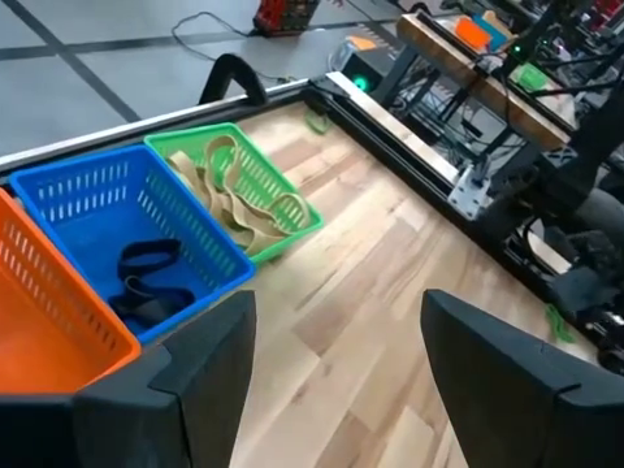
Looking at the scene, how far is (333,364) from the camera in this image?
0.385 meters

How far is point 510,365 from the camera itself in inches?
2.72

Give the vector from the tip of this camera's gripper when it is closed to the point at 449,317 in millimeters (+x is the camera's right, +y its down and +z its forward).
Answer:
(21, -2, -20)

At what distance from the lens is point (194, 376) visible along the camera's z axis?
63 mm

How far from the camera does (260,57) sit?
2.825m

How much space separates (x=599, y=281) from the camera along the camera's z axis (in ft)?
1.573

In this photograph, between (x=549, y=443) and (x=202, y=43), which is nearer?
(x=549, y=443)

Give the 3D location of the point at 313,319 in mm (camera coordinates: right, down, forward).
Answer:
(2, 83, 410)

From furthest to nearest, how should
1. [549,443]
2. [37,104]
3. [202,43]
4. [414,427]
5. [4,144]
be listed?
1. [202,43]
2. [37,104]
3. [4,144]
4. [414,427]
5. [549,443]

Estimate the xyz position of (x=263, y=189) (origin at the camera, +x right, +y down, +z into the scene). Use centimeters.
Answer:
(-5.2, -4.7, 44.6)

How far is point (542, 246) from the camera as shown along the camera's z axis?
29.05 inches

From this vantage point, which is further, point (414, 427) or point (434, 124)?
point (434, 124)

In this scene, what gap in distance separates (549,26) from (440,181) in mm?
1190

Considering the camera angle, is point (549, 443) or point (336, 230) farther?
point (336, 230)

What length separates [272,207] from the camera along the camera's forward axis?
1.403 ft

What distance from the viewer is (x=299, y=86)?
0.689 m

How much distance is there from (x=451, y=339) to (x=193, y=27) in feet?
9.759

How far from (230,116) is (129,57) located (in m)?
1.887

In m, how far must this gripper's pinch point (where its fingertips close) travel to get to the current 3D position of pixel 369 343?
0.330

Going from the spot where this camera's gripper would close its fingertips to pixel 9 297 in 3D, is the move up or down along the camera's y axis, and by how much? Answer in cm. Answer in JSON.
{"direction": "down", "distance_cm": 2.4}

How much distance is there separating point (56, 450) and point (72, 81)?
2110 millimetres

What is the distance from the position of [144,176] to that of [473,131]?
10.301 ft

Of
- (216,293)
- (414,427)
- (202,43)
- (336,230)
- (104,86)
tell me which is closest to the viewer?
(216,293)

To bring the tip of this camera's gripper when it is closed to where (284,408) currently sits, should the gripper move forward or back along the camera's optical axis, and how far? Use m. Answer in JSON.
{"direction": "forward", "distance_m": 0.225}

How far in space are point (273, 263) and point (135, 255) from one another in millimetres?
137

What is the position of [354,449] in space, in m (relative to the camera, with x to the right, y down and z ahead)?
(0.034, 0.176, 0.341)

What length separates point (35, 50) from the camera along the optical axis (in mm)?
1783
